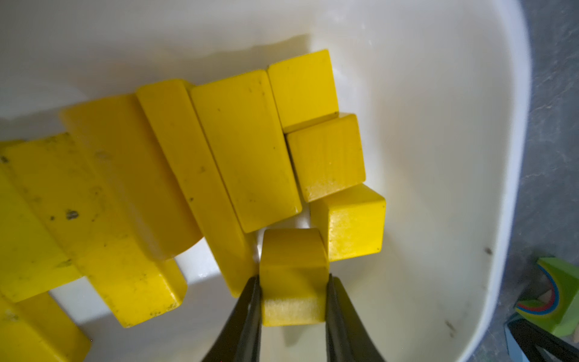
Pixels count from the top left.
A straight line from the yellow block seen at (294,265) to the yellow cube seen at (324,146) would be 0.05 metres long.
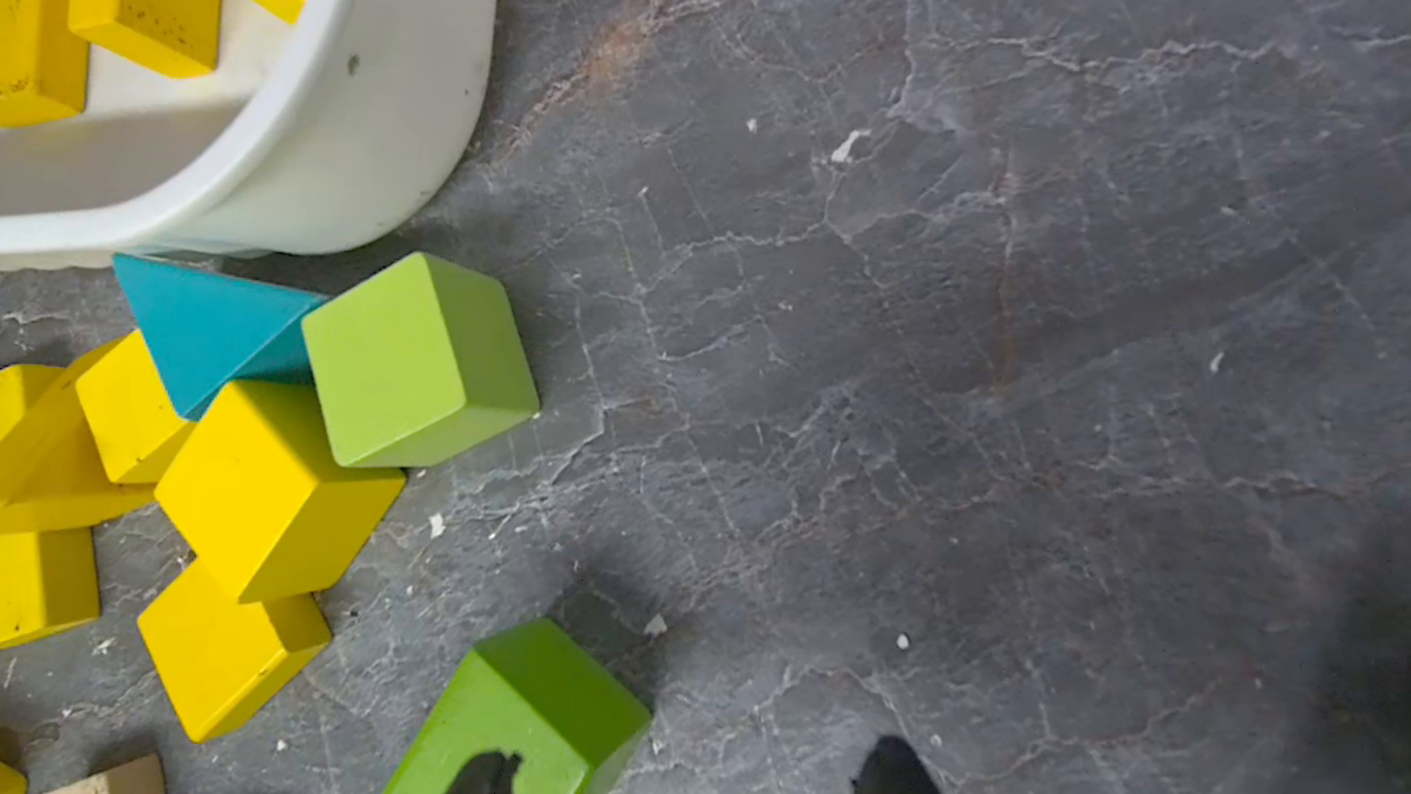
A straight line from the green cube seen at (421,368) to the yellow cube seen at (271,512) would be 0.04 metres long.
